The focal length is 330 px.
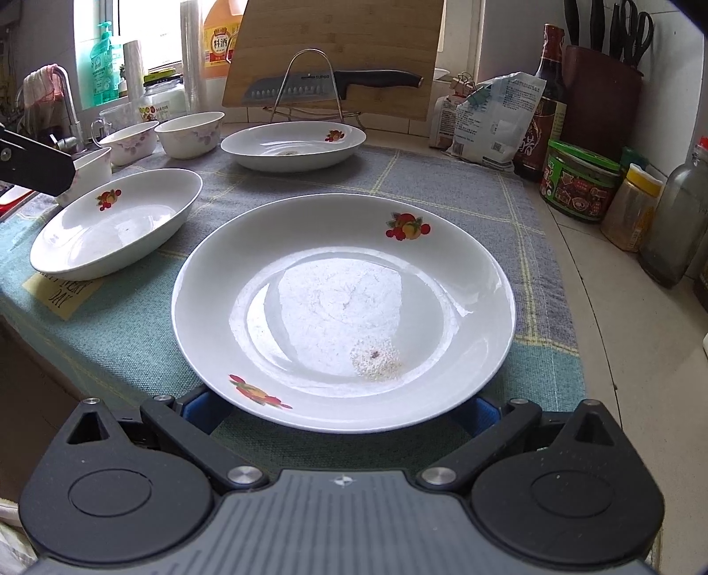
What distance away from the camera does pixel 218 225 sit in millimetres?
267

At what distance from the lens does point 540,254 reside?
250 millimetres

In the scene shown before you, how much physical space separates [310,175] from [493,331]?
273 mm

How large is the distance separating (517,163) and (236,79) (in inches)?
18.98

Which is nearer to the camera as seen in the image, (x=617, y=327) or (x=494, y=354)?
(x=494, y=354)

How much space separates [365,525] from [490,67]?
1.951ft

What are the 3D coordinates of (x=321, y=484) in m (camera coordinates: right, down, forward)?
(-0.004, 0.033, 0.053)

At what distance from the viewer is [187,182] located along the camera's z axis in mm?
279

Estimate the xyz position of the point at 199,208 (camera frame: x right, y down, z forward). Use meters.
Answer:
(-0.137, -0.091, 0.291)

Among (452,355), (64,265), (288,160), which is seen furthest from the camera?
(288,160)

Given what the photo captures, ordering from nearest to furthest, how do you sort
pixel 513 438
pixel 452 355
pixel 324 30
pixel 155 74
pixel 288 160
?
pixel 513 438 < pixel 452 355 < pixel 288 160 < pixel 324 30 < pixel 155 74

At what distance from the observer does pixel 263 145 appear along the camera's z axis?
413 millimetres

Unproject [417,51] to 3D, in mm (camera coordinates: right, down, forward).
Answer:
(113, -370, 372)

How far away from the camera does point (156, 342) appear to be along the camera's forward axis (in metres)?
0.172

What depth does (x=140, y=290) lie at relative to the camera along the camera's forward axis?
0.204 metres

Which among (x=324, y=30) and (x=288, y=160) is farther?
(x=324, y=30)

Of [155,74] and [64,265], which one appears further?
[155,74]

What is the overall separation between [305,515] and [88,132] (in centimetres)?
119.3

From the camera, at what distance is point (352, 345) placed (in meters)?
0.172

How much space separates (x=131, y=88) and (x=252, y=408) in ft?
2.596

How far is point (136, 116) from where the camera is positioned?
52.1cm

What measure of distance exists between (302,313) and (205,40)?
0.688m

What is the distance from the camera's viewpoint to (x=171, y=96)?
20.01 inches
